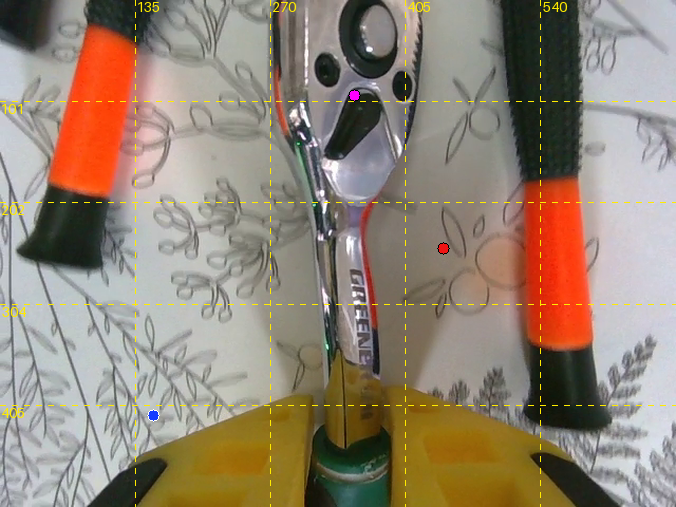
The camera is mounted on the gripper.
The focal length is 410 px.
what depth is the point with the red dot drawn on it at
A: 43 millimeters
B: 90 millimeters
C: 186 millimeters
B

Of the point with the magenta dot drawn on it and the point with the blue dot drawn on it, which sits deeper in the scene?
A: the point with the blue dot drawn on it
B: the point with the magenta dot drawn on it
A

